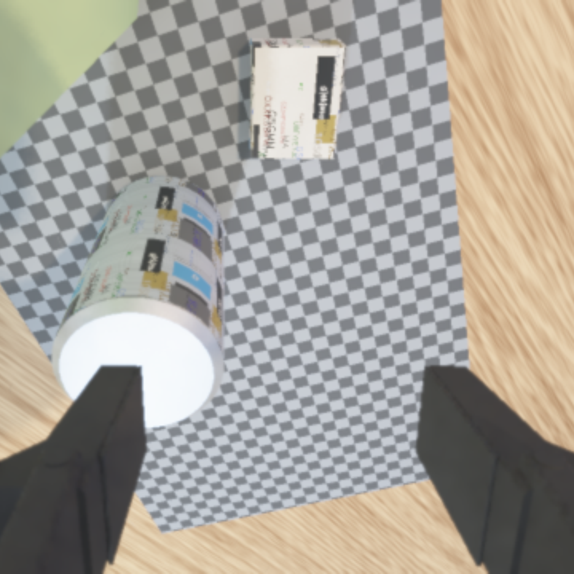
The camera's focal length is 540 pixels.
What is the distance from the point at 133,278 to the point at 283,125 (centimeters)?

11.0

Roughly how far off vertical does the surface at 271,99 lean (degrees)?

90

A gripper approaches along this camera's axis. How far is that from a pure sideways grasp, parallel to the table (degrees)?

56

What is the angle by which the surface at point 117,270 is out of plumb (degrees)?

0

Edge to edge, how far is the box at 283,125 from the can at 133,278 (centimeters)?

3.4

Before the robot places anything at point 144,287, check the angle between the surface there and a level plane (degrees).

90

